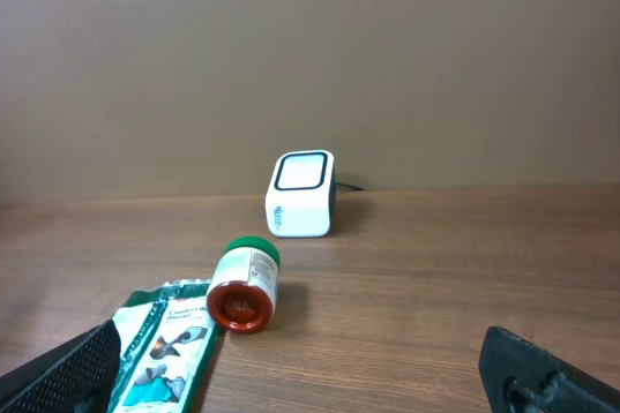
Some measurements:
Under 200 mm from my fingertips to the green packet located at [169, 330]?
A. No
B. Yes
A

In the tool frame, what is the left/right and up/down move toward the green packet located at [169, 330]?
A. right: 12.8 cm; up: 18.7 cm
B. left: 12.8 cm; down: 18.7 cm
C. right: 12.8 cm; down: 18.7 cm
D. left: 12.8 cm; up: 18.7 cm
B

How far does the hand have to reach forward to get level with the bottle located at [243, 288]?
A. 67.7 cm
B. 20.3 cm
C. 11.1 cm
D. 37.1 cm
B

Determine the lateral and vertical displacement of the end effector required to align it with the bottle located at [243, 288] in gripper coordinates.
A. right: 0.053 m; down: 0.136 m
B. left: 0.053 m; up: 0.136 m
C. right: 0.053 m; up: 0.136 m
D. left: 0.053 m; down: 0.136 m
D

